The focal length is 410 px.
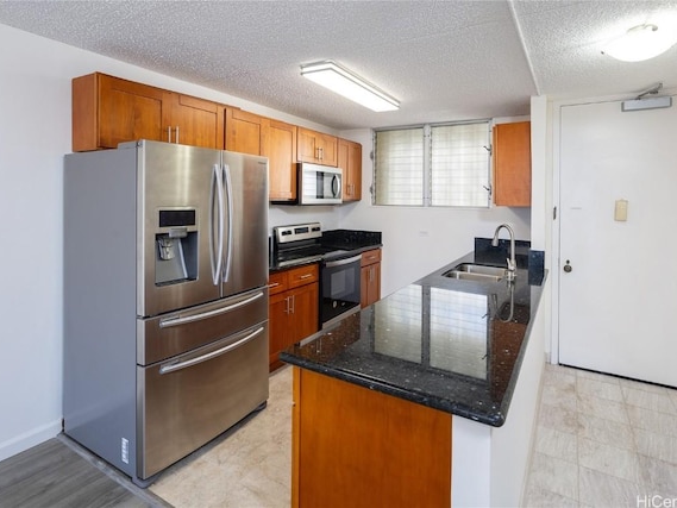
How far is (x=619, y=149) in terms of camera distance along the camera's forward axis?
3.10m

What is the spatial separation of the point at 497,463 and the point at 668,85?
308 centimetres

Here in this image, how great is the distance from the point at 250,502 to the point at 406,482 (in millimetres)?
1105

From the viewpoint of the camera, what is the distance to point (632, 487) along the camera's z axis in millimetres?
1991

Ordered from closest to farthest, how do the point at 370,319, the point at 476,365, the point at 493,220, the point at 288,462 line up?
the point at 476,365
the point at 370,319
the point at 288,462
the point at 493,220

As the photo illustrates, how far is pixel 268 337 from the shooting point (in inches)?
113

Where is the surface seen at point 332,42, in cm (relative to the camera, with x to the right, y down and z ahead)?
(-3, -117, 224)

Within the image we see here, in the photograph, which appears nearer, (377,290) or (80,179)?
(80,179)

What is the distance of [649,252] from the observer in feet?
10.0

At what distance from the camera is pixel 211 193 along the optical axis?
2.28 meters

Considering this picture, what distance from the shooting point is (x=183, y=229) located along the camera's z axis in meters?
2.16

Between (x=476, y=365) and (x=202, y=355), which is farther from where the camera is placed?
(x=202, y=355)

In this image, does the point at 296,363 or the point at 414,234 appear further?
the point at 414,234

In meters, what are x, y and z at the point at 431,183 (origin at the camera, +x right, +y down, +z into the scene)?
(1.04, -0.78, 4.50)

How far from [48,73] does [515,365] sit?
9.20ft

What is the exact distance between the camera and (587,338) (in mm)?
3339

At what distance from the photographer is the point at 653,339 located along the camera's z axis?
10.1 feet

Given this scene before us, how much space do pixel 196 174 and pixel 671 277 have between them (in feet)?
11.3

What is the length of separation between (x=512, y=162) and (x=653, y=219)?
115cm

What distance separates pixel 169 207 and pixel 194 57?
1.09m

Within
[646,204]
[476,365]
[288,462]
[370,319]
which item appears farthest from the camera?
[646,204]

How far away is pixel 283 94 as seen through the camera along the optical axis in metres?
3.36

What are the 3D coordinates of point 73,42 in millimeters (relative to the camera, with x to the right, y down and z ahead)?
(-1508, -1207, 2371)
